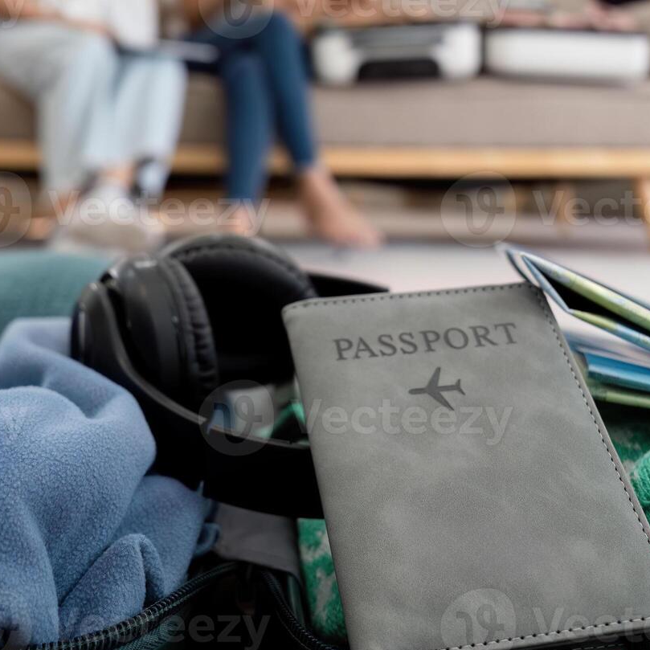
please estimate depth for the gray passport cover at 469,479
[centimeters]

Its depth is about 52 centimeters.

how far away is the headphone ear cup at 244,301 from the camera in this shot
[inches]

Around 26 inches.

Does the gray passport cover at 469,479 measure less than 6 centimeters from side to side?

no

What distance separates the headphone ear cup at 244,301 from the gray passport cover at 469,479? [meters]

0.18 meters or so.

